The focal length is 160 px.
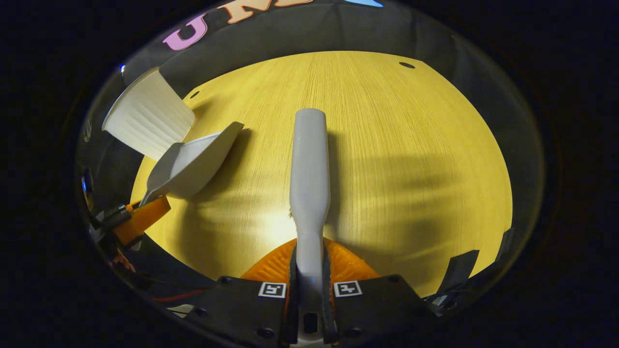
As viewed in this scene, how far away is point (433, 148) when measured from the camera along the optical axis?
163 millimetres

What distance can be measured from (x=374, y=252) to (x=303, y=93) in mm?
296

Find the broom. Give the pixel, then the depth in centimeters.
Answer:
(309, 164), 11.7 centimeters

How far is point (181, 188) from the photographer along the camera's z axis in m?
0.155

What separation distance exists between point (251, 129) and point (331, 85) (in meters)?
0.174

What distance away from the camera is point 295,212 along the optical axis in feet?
0.360

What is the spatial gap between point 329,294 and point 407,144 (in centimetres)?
20.7

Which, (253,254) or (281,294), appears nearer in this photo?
(281,294)

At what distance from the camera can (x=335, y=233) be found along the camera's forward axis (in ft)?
0.513

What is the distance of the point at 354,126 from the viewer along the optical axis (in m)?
0.194

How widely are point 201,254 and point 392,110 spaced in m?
0.386

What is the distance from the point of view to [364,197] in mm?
162

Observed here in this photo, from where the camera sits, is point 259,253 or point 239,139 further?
point 239,139

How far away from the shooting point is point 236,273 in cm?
16.4

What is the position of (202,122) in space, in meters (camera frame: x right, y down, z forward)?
(-0.241, -0.177, 0.284)

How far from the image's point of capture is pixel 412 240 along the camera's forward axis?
13.6cm

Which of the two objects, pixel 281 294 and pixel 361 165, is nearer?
pixel 281 294

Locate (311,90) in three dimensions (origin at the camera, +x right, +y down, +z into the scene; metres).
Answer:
(0.011, -0.202, 0.237)
